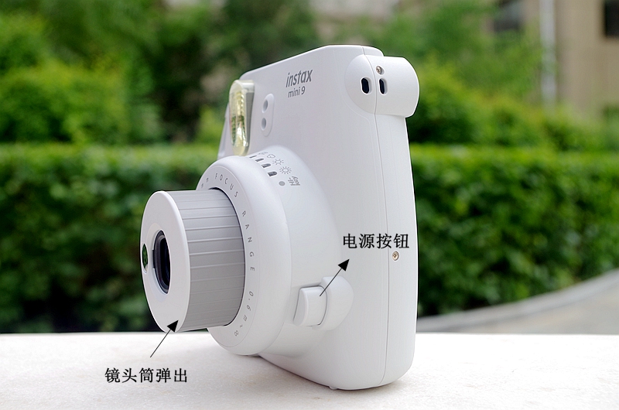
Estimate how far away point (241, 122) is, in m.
0.294
